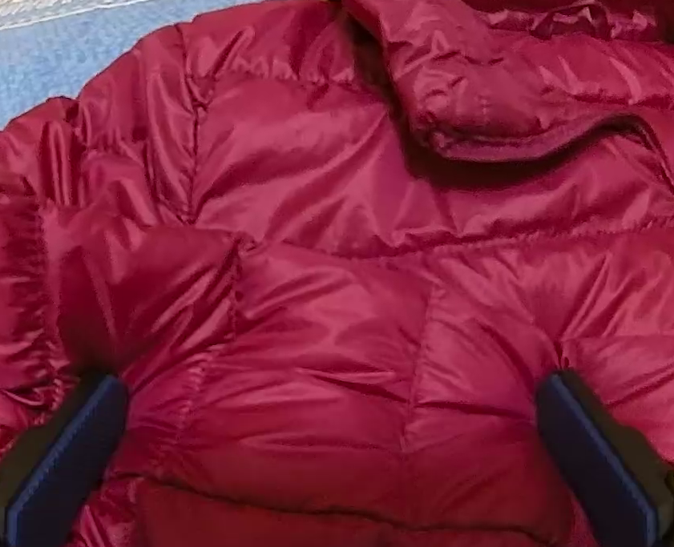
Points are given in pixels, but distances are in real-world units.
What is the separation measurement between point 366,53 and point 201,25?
5.8cm

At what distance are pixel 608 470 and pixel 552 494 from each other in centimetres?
1.8

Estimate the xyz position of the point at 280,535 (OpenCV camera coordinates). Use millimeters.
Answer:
(-10, 48, 80)

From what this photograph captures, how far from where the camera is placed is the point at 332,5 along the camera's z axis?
16.2cm

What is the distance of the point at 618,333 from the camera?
105mm

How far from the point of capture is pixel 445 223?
0.378ft

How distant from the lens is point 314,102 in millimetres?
129

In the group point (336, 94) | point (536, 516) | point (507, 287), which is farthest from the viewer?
point (336, 94)

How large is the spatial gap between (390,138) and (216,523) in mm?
99

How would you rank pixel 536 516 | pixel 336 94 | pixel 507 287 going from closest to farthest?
pixel 536 516
pixel 507 287
pixel 336 94

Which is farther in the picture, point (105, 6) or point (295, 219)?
point (105, 6)

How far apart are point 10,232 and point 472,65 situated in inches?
4.59

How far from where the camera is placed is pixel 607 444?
7.5 centimetres

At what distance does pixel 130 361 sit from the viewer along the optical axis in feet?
0.318

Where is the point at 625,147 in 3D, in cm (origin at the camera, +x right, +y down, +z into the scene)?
(9.1, -3.8, 13.1)

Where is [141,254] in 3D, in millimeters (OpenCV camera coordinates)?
(-39, -3, 92)

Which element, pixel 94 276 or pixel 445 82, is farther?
pixel 445 82

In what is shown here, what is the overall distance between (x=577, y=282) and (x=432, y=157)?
0.049 m

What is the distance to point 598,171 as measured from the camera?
0.125 meters

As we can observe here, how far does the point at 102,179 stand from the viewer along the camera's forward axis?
119mm

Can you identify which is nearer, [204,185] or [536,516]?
[536,516]

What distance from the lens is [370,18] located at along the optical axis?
126mm

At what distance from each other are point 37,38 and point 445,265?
26.1cm
